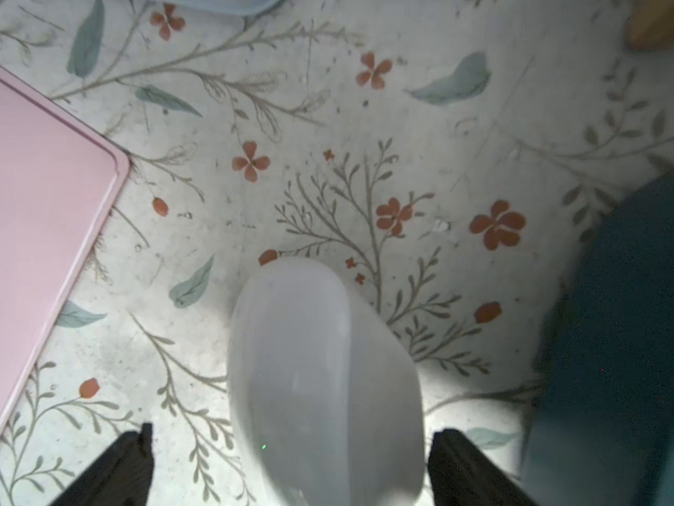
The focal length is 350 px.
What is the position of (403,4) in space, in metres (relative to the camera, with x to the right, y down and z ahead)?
(0.023, -0.082, 0.129)

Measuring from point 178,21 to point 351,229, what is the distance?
102 mm

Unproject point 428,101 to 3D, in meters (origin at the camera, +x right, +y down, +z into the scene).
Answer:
(0.031, -0.051, 0.132)

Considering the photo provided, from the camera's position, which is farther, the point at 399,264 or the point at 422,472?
the point at 399,264

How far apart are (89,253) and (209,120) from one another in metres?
0.076

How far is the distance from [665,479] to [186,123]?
6.26 inches

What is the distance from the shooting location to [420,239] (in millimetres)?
136

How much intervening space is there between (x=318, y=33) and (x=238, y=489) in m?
0.175

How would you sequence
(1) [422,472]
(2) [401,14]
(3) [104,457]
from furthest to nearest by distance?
(2) [401,14] → (1) [422,472] → (3) [104,457]

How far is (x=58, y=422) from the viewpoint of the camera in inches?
5.81

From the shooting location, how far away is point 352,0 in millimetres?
129

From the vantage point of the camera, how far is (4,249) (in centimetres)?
13.8

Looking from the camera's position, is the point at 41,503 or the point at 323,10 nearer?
the point at 323,10

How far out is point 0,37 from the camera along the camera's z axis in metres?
0.132

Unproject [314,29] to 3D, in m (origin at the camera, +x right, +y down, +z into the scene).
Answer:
(-0.009, -0.077, 0.130)

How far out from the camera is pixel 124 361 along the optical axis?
144 mm

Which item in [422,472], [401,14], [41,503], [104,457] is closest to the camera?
[104,457]

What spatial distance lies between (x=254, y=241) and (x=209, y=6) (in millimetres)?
83

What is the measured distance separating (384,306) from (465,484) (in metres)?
0.063

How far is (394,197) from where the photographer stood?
13.5cm

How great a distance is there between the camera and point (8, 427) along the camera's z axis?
0.488 feet

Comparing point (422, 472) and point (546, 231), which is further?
point (546, 231)

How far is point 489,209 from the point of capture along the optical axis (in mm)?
135
